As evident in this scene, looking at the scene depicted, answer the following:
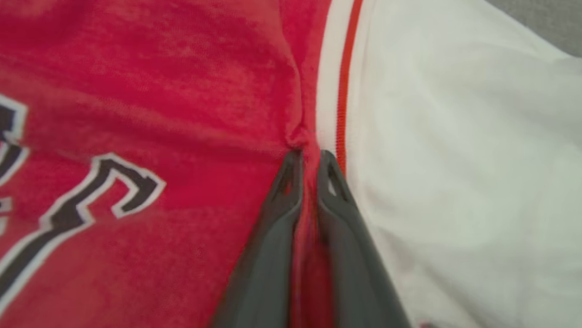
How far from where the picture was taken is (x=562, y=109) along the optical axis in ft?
0.322

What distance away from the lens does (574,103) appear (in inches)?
3.84

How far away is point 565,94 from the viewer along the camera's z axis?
9.8cm

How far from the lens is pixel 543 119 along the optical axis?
10.0 centimetres

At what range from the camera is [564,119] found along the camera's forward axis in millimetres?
99

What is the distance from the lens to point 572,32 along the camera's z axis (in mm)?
109

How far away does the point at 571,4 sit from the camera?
4.48 inches

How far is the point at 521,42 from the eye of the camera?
0.107 m
